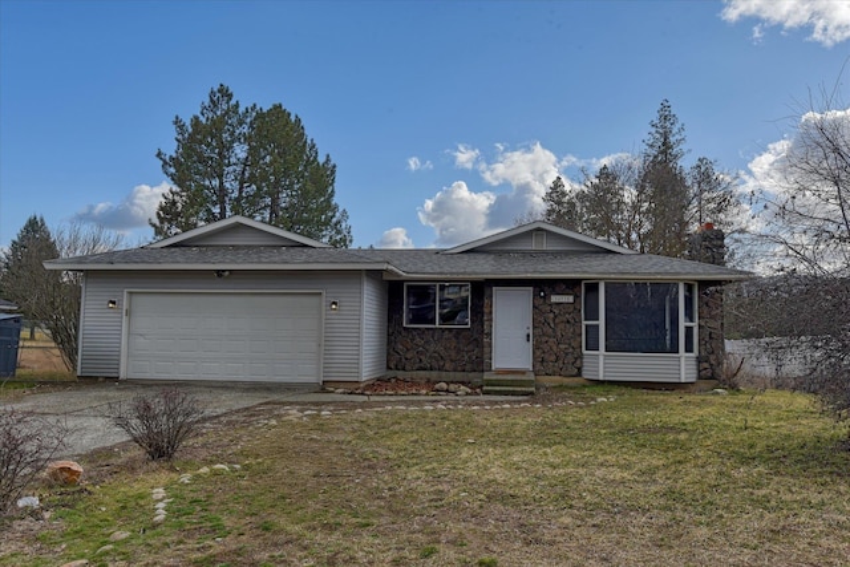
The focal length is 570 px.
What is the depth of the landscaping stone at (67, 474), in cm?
449.2
